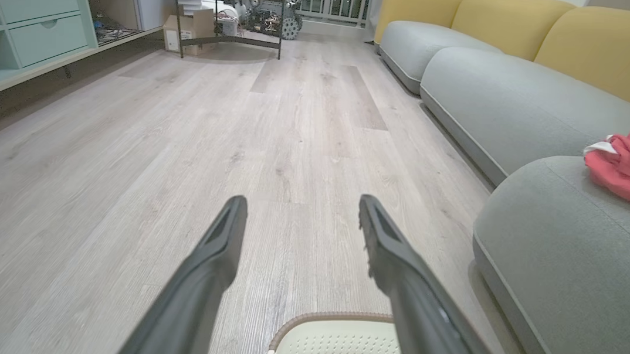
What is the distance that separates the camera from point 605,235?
1.361 feet

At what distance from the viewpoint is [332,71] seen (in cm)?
214.9

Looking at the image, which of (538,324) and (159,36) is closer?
(538,324)

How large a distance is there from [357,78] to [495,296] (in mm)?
1782

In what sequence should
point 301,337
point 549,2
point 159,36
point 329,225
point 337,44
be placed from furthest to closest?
point 337,44 → point 159,36 → point 549,2 → point 329,225 → point 301,337

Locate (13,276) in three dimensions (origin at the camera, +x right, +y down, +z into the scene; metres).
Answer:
(-0.639, 0.214, 0.568)

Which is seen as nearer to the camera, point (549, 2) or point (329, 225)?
point (329, 225)

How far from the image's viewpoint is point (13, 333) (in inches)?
19.04

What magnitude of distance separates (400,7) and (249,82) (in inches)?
69.76

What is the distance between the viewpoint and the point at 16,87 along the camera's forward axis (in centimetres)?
129.6

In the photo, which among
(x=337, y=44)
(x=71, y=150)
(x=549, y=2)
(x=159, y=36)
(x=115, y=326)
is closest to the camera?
(x=115, y=326)

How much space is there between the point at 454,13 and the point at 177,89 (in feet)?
8.16

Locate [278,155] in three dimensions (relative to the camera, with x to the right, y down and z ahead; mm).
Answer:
(-138, -83, 1077)

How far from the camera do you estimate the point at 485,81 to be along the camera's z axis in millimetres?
1156

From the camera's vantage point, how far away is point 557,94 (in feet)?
3.04

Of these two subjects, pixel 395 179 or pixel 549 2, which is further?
pixel 549 2

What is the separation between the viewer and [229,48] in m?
2.31

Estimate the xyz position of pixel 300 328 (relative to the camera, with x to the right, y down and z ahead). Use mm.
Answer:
(-22, 227, 433)

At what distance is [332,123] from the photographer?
4.550 feet

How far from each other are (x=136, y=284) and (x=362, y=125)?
1.12m

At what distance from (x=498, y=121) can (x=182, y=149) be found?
3.759ft

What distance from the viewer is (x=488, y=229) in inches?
24.88

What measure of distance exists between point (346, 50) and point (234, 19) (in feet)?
3.75
